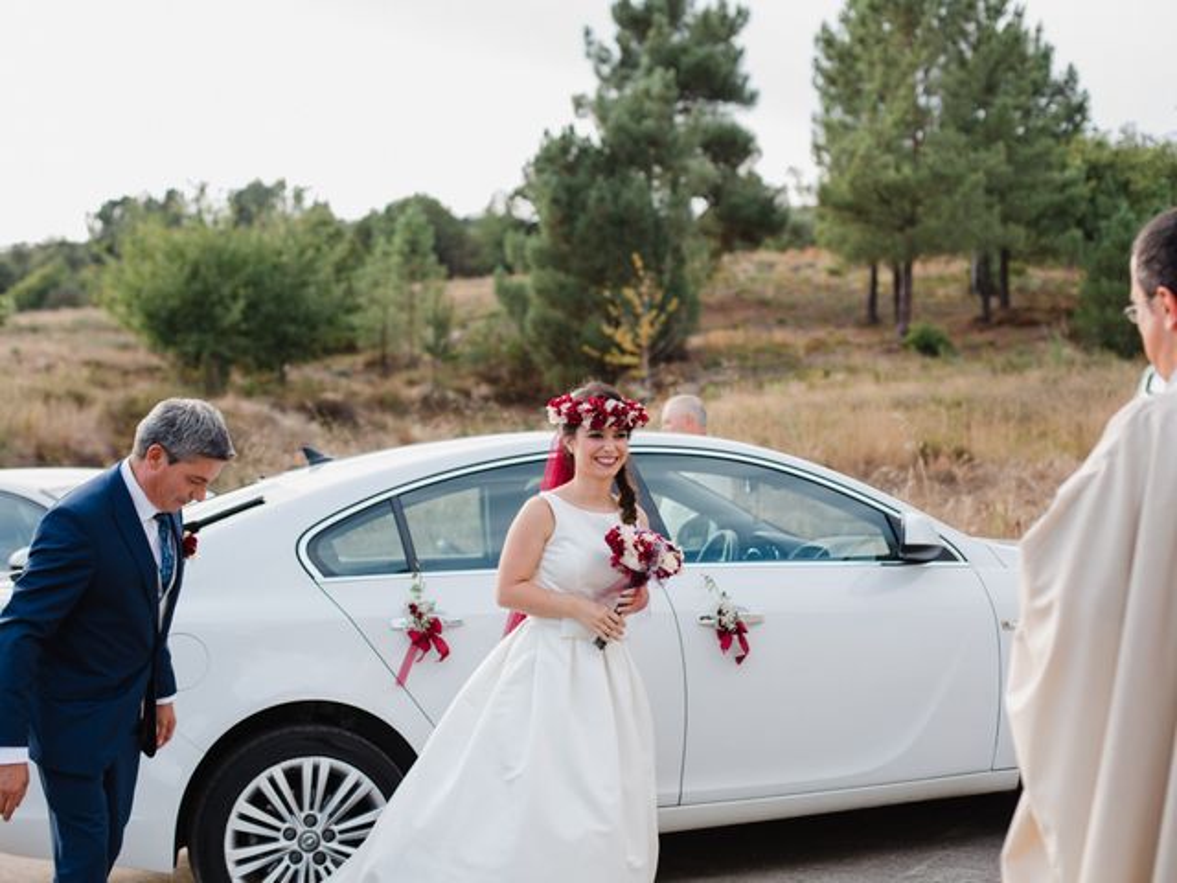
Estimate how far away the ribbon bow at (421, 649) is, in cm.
488.7
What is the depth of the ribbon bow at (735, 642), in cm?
507.0
